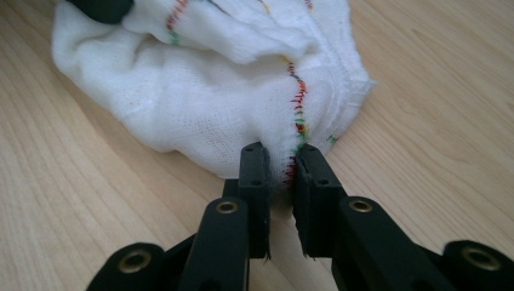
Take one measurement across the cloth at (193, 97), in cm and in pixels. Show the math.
Actual size ≈ 12.5 cm
Opposite edges: (91, 97), (365, 97)
Apparent size = 365 - 91 = 274 px
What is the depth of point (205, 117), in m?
0.095
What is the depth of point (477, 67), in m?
0.176
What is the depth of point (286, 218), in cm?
9.7
